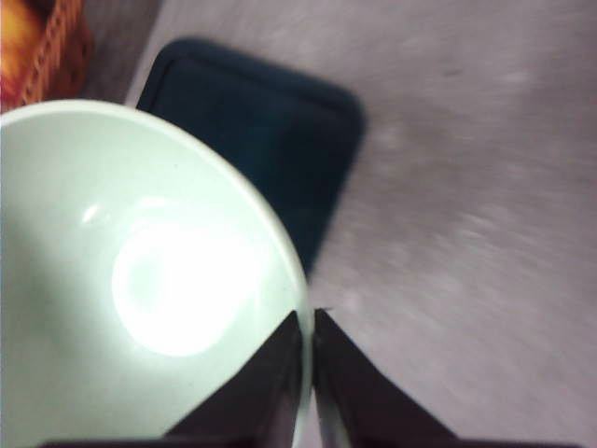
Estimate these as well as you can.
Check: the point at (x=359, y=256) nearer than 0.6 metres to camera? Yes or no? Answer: yes
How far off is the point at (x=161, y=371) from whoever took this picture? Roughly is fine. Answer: 0.16 metres, roughly.
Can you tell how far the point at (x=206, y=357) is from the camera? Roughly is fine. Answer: 0.16 metres.
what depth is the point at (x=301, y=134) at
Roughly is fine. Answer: Maybe 0.29 metres.
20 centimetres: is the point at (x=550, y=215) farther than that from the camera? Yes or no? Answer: yes
